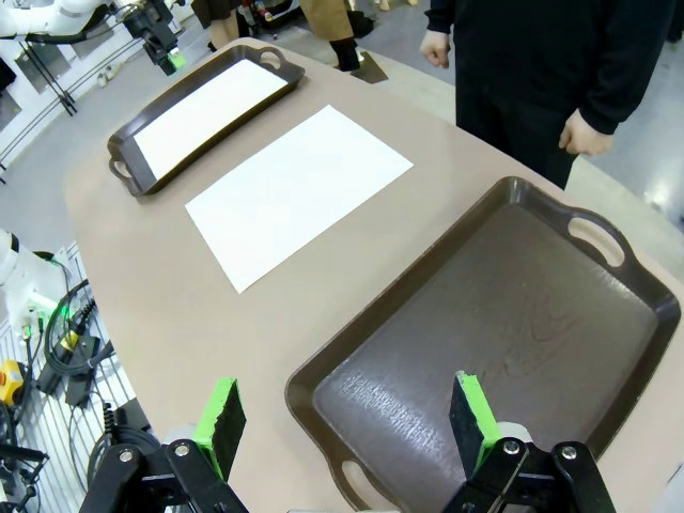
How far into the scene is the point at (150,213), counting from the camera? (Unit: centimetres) 68.4
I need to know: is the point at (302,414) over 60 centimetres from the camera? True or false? False
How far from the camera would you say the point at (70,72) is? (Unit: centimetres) 298.1
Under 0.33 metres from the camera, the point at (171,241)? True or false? False
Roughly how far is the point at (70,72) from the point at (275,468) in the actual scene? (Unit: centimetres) 435.2
